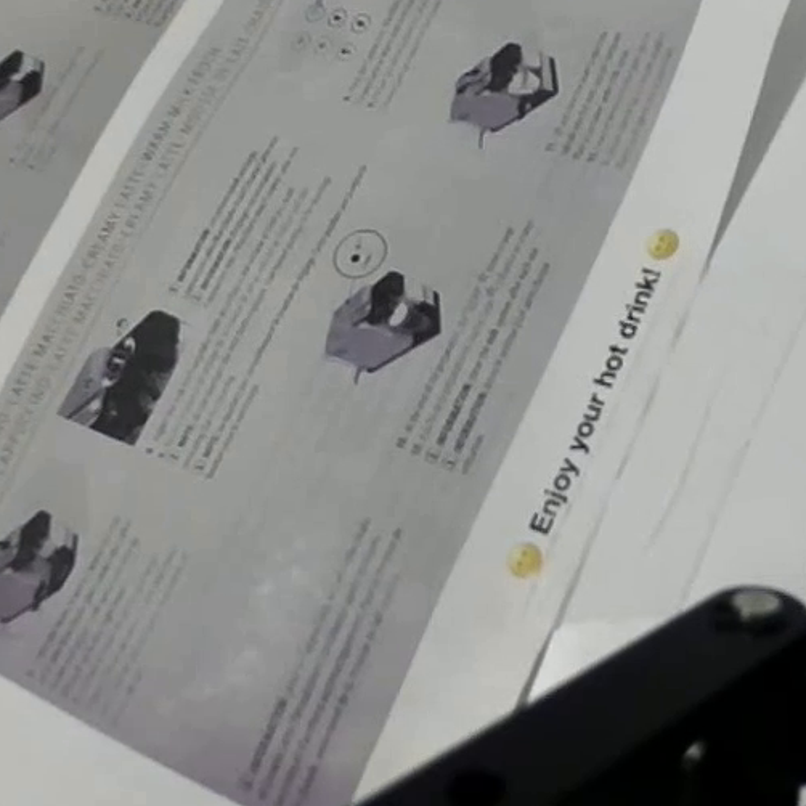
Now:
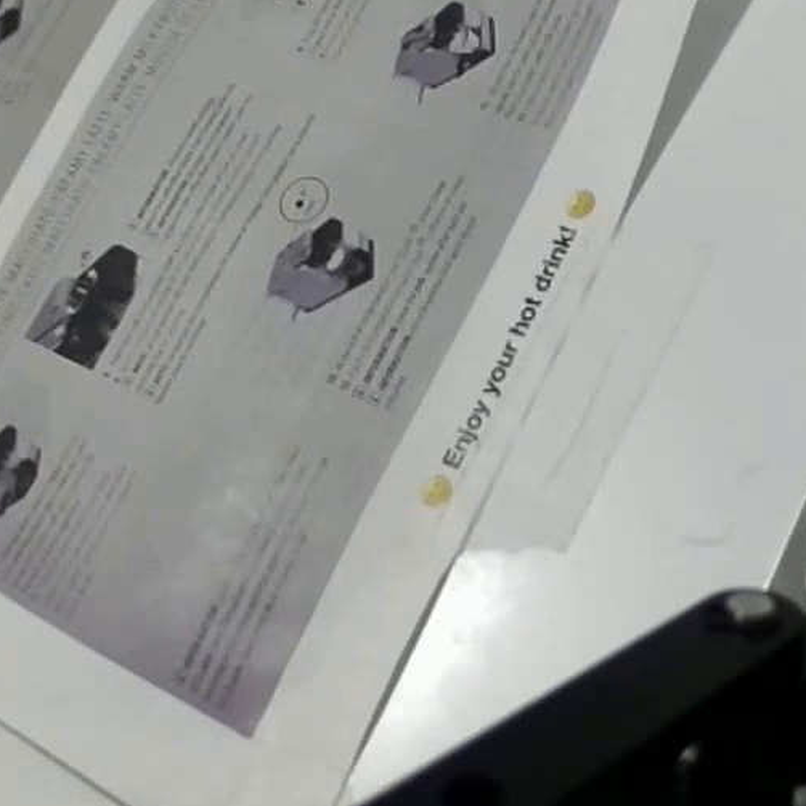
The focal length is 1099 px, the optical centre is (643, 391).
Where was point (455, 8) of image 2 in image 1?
[512, 50]
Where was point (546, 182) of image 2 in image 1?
[623, 223]
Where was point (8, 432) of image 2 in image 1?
[41, 518]
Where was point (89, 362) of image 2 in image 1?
[129, 437]
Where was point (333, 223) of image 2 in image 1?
[393, 277]
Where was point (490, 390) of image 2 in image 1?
[577, 447]
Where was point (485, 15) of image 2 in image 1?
[545, 55]
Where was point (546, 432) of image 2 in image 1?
[645, 490]
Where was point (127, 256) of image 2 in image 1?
[168, 322]
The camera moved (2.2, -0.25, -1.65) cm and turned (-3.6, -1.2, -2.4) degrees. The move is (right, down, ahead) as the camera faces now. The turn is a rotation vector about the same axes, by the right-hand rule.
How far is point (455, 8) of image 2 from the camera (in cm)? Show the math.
In image 1: (512, 50)
Lens distortion: small
With the camera's turn undone = (512, 50) rotated by (3.6, 1.2, 2.4) degrees = (549, -31)
Parallax in x = 549 - 455 = 94 px
Pixels from centre = 549 - 643 = -94 px
Depth = (focal length * move right - pixels from centre * move ahead) / parallax = (1099 * 2.2 - (-94) * (-1.65)) / 94 = (2417.8 - 155.1) / 94 = 2262.7 / 94 = 24.1 cm
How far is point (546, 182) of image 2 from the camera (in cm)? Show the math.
In image 1: (623, 223)
Lens distortion: small
With the camera's turn undone = (623, 223) rotated by (3.6, 1.2, 2.4) degrees = (655, 151)
Parallax in x = 655 - 546 = 109 px
Pixels from centre = 655 - 643 = 12 px
Depth = (focal length * move right - pixels from centre * move ahead) / parallax = (1099 * 2.2 - 12 * (-1.65)) / 109 = (2417.8 - (-19.8)) / 109 = 2437.6 / 109 = 22.4 cm
